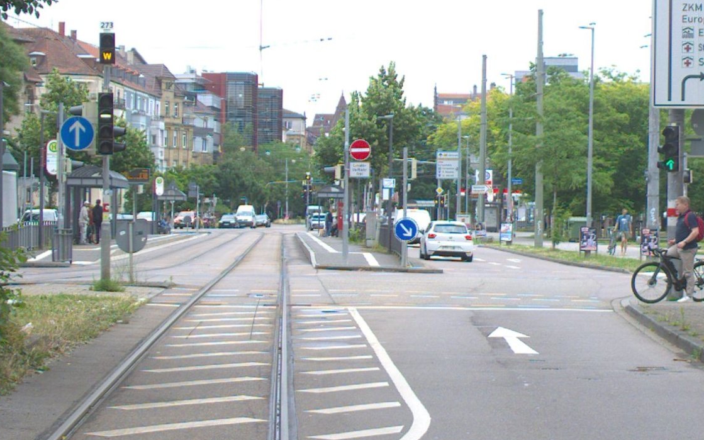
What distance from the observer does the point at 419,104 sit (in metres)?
75.3

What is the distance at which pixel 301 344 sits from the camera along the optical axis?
2372cm

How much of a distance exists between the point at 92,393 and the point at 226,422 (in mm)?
2430

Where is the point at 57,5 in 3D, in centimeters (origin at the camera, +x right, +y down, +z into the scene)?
(-260, -188, 1913)

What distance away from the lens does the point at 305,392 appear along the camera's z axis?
1775cm

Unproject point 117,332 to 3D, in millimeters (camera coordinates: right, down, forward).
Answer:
(-2690, 1276, 24797)

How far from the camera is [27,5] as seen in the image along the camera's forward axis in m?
19.2

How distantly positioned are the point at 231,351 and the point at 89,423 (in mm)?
7165

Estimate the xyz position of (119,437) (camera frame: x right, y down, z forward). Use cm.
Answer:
(-152, 141, 1416)

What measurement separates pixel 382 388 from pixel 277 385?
92cm

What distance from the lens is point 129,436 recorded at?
14.2 metres

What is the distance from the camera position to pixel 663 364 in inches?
847

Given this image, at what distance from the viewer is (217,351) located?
2231 cm

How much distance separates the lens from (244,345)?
23494 millimetres

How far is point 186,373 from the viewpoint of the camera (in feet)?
64.2
